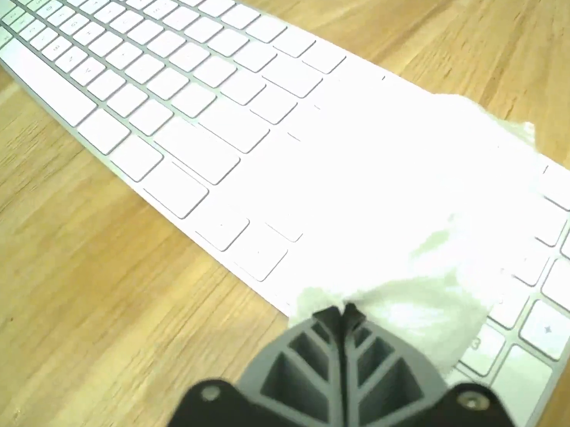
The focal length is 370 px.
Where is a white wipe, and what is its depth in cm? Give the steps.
Pixel: (418, 186)
Opposite edges: (300, 185), (517, 257)
Size in the image = √((517 − 300)² + (257 − 185)²) = 229 px
Real size ≈ 8.6 cm
Depth = focal length × real size ÷ size in the image = 370 × 8.6 ÷ 229 = 13.9 cm
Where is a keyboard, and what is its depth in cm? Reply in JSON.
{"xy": [185, 88], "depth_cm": 17.1}
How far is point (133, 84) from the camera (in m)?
0.174
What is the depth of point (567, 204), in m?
0.143
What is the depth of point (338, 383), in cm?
7.7
